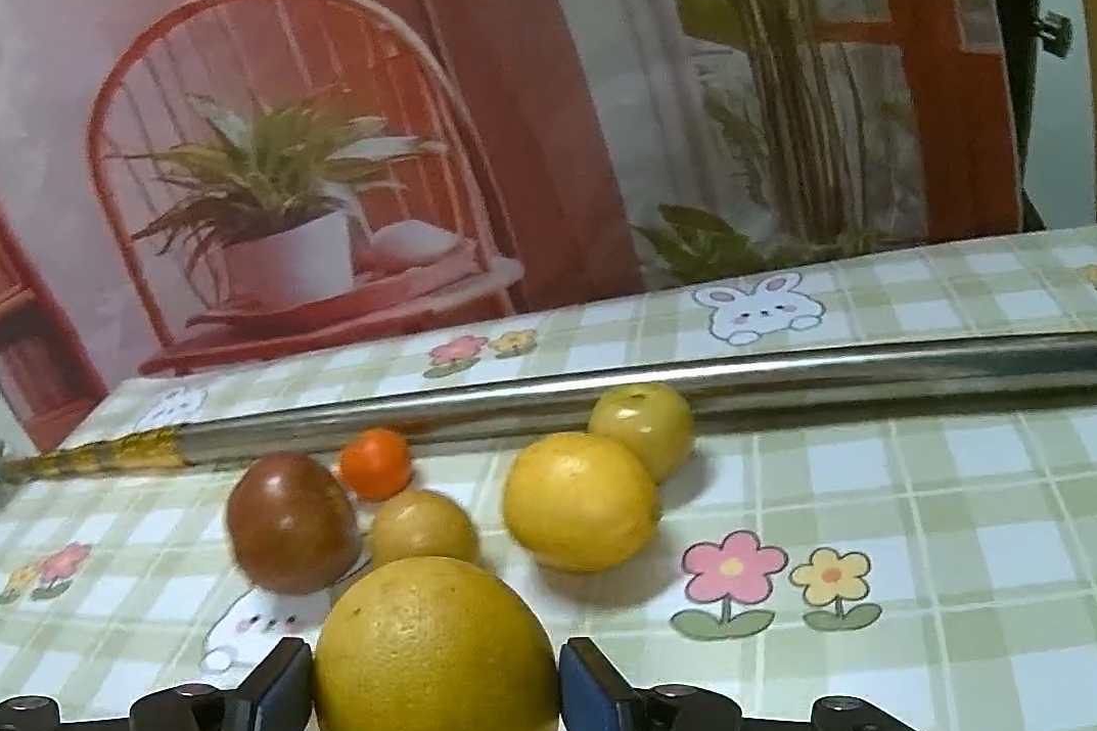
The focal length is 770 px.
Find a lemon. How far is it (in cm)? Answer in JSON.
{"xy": [582, 502], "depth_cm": 27.8}
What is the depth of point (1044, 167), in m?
0.734
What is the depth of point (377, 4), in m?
0.572
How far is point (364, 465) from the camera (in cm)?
39.0
